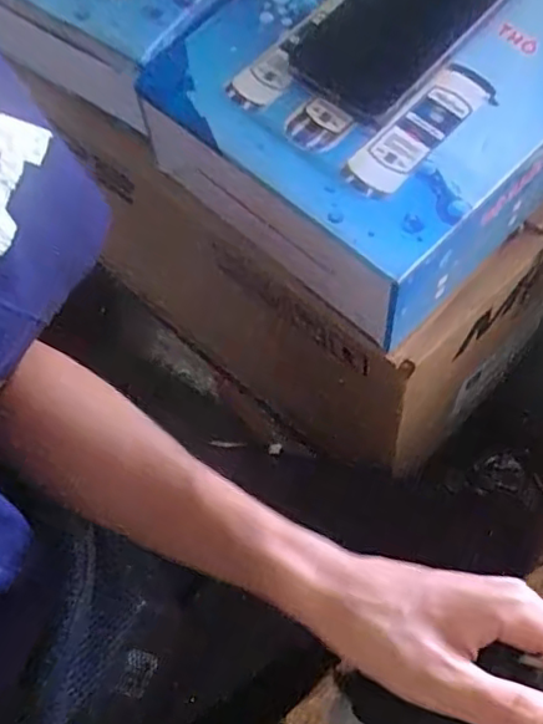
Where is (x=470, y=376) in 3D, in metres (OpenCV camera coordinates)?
(0.180, 0.016, 0.627)

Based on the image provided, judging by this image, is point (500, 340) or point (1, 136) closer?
point (1, 136)

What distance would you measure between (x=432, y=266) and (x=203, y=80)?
0.621ft

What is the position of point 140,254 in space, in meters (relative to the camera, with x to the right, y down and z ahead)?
(-0.126, -0.097, 0.763)

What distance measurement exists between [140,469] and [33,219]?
0.127 metres

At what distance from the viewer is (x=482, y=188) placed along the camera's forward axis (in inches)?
16.88

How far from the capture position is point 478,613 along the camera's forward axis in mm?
254

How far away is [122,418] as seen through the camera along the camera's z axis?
1.215ft

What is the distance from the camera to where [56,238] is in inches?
15.02

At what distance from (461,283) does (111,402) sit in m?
0.241

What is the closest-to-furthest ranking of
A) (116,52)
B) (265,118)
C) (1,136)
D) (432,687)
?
(432,687)
(1,136)
(265,118)
(116,52)

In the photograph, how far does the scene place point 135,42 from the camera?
0.518m

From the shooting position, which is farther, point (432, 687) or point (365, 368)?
point (365, 368)

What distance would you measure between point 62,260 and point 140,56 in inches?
7.36

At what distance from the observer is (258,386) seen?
79.0cm

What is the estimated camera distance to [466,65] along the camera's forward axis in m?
0.476

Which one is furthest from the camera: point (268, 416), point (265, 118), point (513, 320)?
point (268, 416)

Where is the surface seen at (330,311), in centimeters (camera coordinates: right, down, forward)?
(4.3, -3.0, 49.7)

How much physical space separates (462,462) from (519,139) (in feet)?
1.193

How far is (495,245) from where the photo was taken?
19.32 inches

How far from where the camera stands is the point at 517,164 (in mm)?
430

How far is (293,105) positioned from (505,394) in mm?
373

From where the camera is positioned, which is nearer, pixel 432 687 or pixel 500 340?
pixel 432 687
